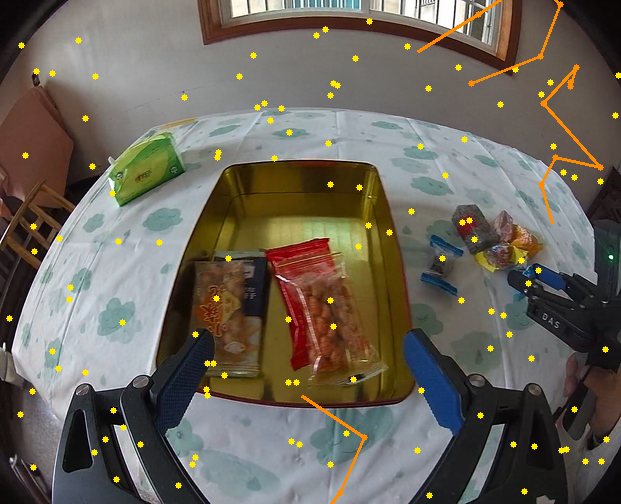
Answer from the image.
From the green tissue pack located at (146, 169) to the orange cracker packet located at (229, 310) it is 30.1 cm.
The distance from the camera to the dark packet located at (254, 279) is 20.4 cm.
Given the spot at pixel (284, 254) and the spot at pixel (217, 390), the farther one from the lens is the spot at pixel (284, 254).
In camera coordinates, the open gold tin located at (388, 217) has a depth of 20.1 cm.
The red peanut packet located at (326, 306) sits 17.0 cm from the camera.
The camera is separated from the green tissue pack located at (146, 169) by 29.4 cm.
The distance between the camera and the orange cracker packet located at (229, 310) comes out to 16.7 cm.
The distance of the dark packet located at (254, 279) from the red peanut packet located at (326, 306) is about 7.1 cm.
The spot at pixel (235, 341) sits 15.8 cm from the camera.
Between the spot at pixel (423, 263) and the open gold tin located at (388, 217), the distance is 6.9 cm.
